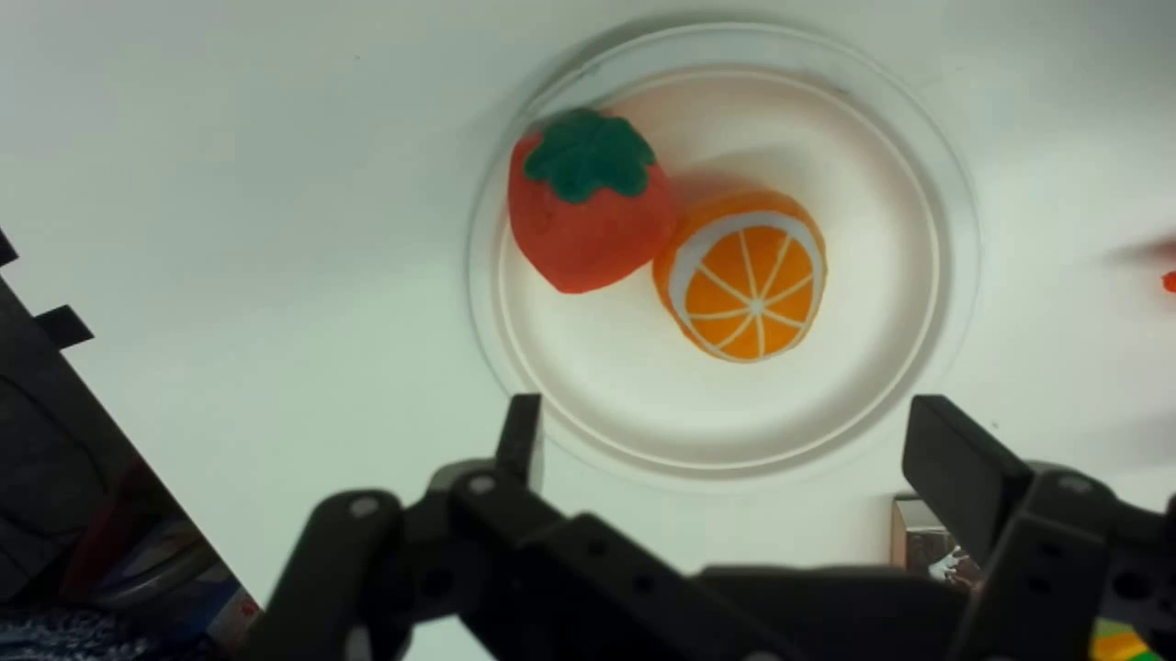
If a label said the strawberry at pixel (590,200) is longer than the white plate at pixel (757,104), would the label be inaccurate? yes
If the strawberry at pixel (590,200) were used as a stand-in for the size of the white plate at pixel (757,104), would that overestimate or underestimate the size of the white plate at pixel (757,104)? underestimate
